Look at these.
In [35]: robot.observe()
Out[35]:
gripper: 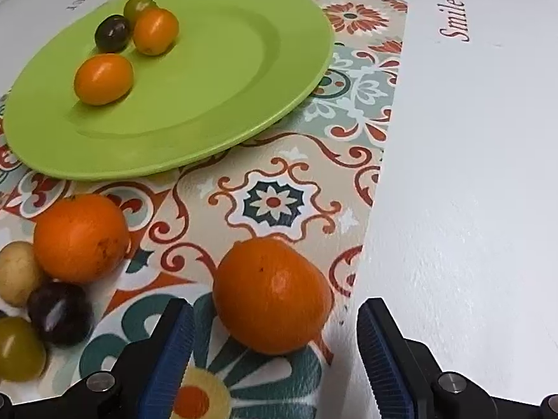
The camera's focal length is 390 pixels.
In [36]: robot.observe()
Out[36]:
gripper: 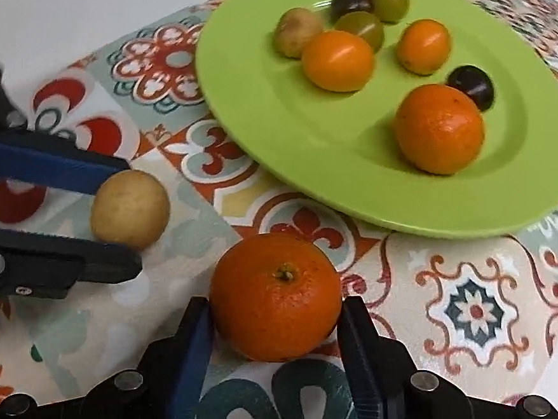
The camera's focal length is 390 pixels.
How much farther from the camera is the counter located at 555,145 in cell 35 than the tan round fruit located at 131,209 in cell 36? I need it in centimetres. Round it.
7 cm
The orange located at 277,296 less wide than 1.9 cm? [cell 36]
Nope
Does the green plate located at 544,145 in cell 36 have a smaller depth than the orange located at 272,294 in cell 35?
Nope
